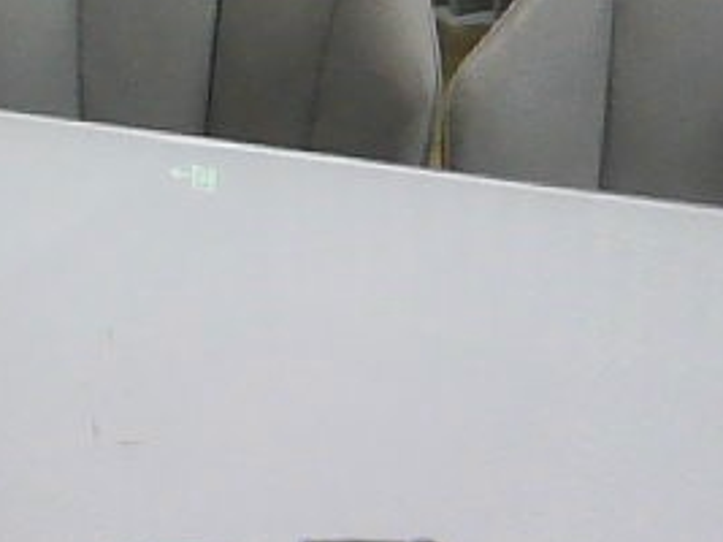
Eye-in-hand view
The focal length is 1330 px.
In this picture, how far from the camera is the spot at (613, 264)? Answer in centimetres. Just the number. 79.9
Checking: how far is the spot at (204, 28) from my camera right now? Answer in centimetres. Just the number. 126.8
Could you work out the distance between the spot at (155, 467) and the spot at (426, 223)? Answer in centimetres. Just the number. 31.6
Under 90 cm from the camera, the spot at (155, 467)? Yes.
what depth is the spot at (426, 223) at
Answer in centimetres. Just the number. 84.9
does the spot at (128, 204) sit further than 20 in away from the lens Yes.
